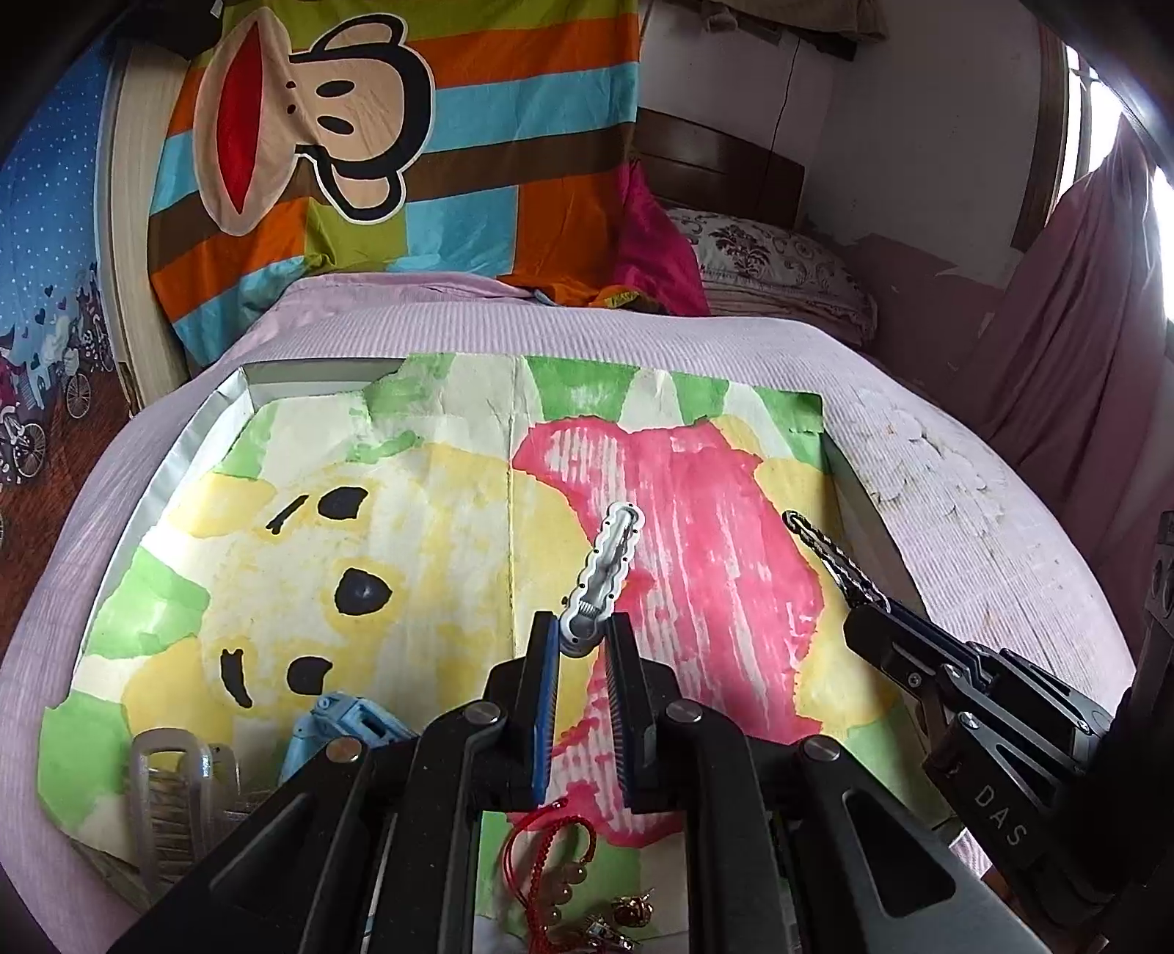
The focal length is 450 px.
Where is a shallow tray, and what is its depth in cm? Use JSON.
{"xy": [213, 418], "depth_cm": 16.7}
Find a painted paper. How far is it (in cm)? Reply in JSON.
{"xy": [412, 499], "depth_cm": 18.9}
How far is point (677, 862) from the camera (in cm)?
11.5
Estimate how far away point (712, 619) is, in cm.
18.3
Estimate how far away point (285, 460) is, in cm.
18.4
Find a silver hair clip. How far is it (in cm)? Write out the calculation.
Position in the image: (607, 563)
Opposite edges: (579, 572), (621, 590)
Apparent span = sqrt((621 - 579)^2 + (590 - 572)^2) = 46 px
Actual span: about 1.3 cm
Depth = focal length * actual span / apparent span = 450 * 1.3 / 46 = 12.7 cm
